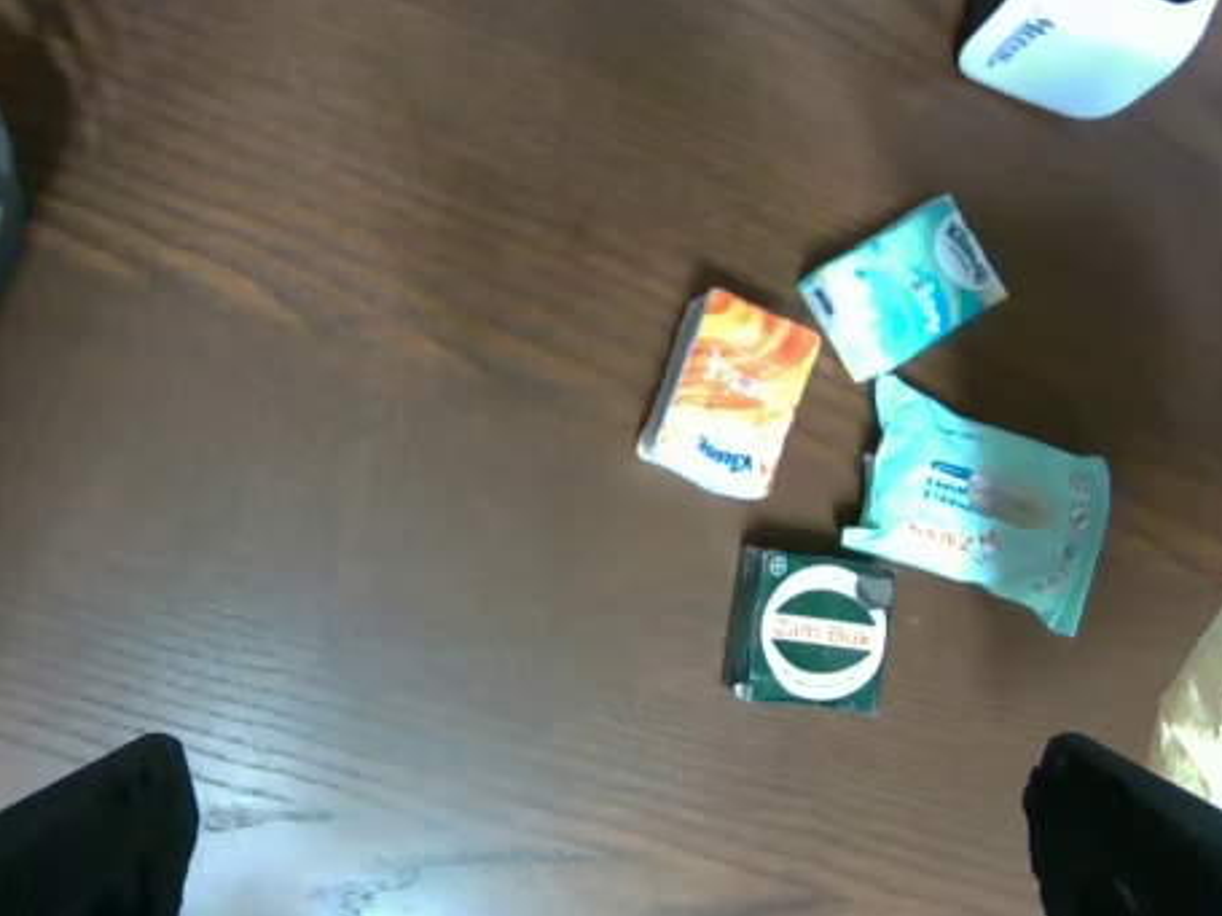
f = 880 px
[request] quick one: in the image, would the teal wipes pouch go down or up to get to the small teal pack?
[reply] up
[request] Is the measured width of the small teal pack above 2 cm? (Y/N)
[reply] Y
